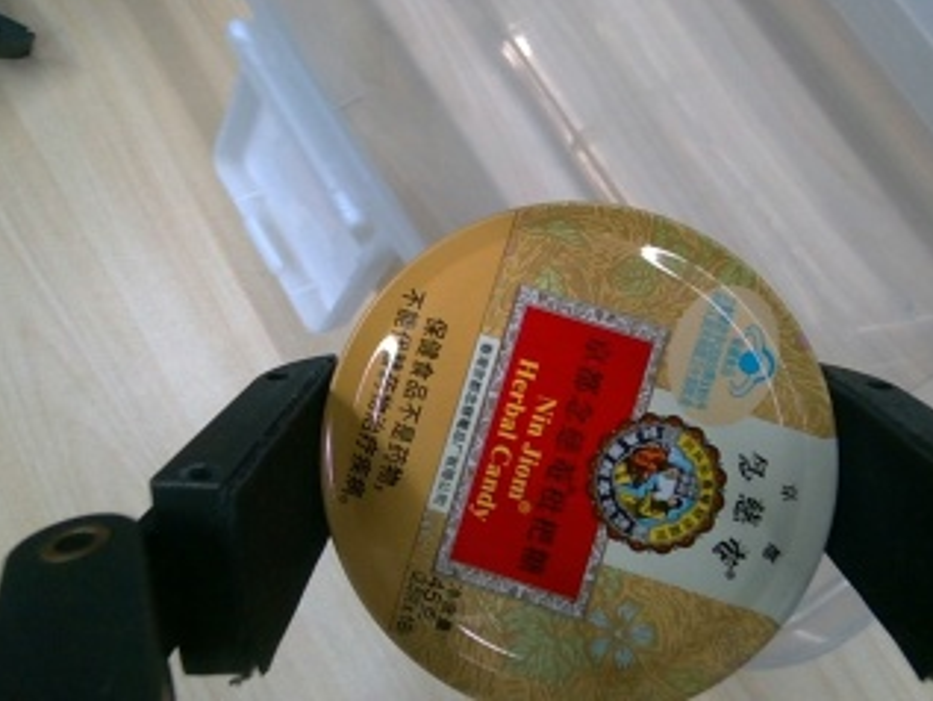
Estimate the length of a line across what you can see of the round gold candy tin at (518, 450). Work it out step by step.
True size ≈ 5.9 cm
Edges: (325, 450), (834, 450)
Apparent size = 834 - 325 = 509 px
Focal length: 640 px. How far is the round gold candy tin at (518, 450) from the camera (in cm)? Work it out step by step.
Depth = focal length · true size / apparent size = 640 · 5.9 / 509 = 7.4 cm
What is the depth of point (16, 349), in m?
0.24
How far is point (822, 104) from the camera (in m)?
0.26
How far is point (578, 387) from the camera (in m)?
0.07
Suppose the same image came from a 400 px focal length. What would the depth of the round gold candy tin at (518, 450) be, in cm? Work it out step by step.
Depth = focal length · true size / apparent size = 400 · 5.9 / 509 = 4.6 cm
